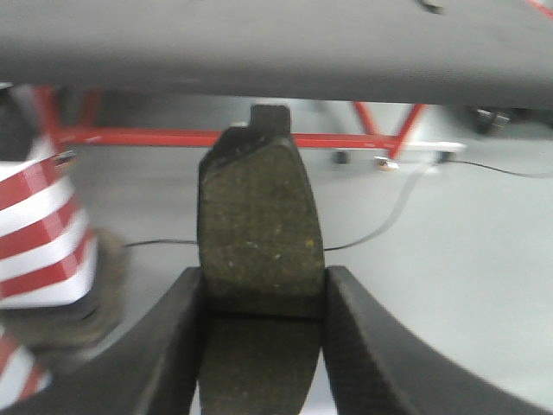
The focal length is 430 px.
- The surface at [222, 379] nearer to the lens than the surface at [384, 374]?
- No
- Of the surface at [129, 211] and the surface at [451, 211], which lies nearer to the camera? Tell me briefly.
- The surface at [129, 211], I think.
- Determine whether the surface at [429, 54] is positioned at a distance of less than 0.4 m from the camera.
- No
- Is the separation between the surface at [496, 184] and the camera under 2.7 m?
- Yes
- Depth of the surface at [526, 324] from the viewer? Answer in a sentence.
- I'd say 1.43 m.
